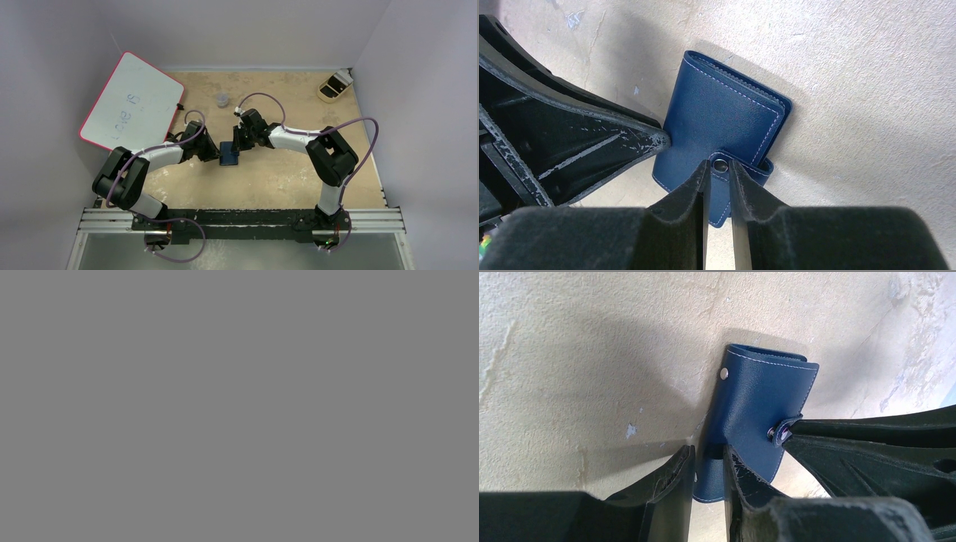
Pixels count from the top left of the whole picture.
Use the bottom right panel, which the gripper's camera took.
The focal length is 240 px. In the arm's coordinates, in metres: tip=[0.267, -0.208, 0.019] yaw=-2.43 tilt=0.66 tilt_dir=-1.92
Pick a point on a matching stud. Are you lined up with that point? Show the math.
Matching stud: at (723, 373)
Where the gripper would land, going straight down: (706, 448)
Error right in the picture ≈ 0.014 m
Error up in the picture ≈ 0.044 m
Picture right, in the arm's axes = (cos(yaw), sin(yaw)) = (cos(-2.43), sin(-2.43)) = (-0.757, -0.653)
Picture up, in the arm's axes = (-sin(yaw), cos(yaw)) = (0.653, -0.757)
Move = error right · picture right + error up · picture up = 0.014 · (-0.757, -0.653) + 0.044 · (0.653, -0.757) = (0.018, -0.042) m
Target = tip + move = (0.267, -0.208) + (0.018, -0.042) = (0.285, -0.250) m
Distance to move = √(0.018² + (-0.042)²) = 0.046 m
Lined up (within 0.02 m)? 0.046 ≥ 0.02, so no
